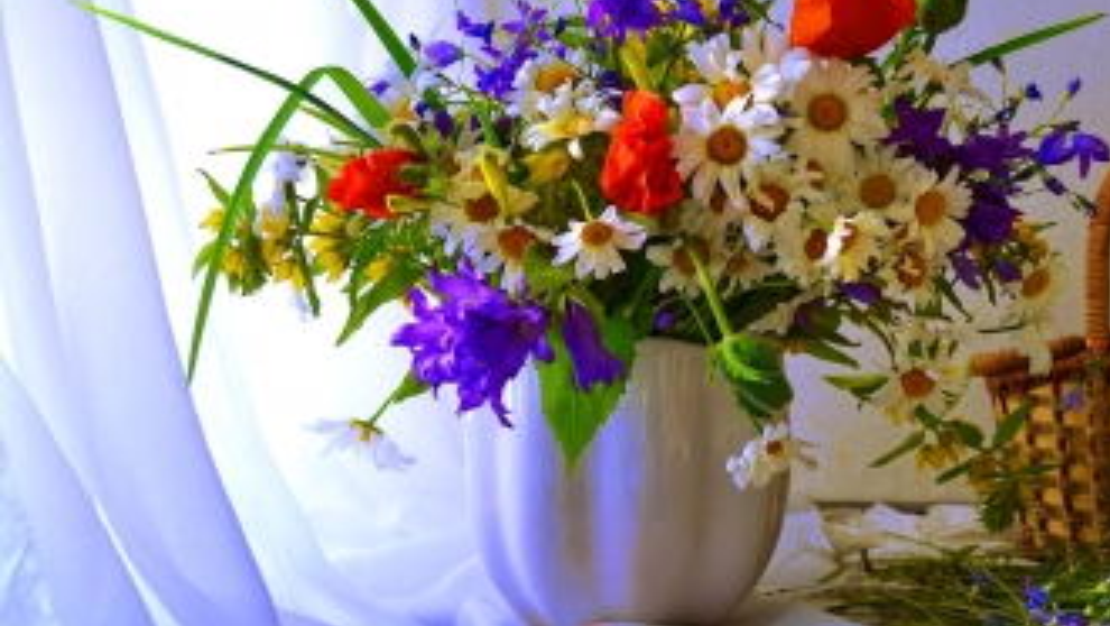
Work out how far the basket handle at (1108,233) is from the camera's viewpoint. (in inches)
about 54.7 inches

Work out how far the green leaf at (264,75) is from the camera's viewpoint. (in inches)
about 43.5 inches

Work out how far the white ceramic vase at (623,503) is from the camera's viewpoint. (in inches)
about 45.8 inches

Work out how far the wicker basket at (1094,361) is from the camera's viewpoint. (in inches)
about 53.2 inches

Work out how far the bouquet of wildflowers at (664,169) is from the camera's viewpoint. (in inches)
about 41.6 inches

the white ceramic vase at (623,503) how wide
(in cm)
about 15.6 centimeters

